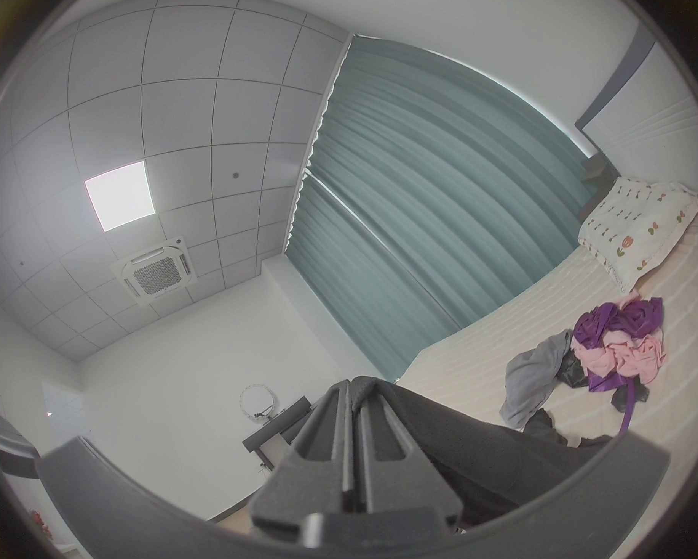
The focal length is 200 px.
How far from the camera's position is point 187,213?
1693 mm

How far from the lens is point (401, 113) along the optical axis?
134.5 centimetres

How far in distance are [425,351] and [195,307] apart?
11.225 feet

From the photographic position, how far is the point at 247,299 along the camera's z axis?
10.409 feet

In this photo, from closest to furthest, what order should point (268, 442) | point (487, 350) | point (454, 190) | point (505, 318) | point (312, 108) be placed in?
1. point (487, 350)
2. point (505, 318)
3. point (454, 190)
4. point (312, 108)
5. point (268, 442)

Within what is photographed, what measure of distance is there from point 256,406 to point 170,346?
5.341 feet

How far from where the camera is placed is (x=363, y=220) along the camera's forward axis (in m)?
2.087

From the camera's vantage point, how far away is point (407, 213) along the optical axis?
1718 mm

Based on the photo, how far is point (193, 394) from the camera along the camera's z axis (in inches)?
81.67

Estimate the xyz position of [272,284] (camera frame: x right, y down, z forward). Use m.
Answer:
(-1.334, 0.082, 3.311)

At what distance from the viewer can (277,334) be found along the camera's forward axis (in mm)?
3019

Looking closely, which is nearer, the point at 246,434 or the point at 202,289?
the point at 246,434

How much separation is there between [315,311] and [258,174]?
2.137m

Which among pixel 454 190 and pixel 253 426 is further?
pixel 253 426

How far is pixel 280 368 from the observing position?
274.8 centimetres

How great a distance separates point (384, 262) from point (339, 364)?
1696 millimetres

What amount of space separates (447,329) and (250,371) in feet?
8.866

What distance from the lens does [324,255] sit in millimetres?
2766

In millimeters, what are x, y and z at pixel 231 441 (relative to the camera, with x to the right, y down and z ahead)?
(-1589, 2178, 1931)

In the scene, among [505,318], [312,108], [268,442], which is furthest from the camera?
[268,442]

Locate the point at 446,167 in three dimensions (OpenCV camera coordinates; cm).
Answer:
(76.4, -87.0, 132.7)

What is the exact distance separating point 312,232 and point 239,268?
4.577 feet

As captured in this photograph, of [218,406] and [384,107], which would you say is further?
[218,406]
